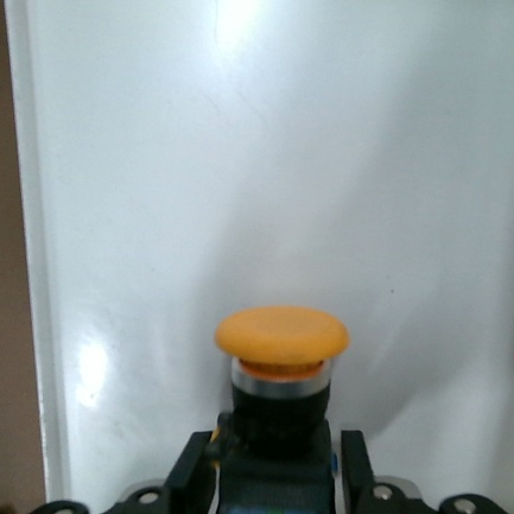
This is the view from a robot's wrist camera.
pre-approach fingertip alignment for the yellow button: 0.2 in to the right, 1.9 in up
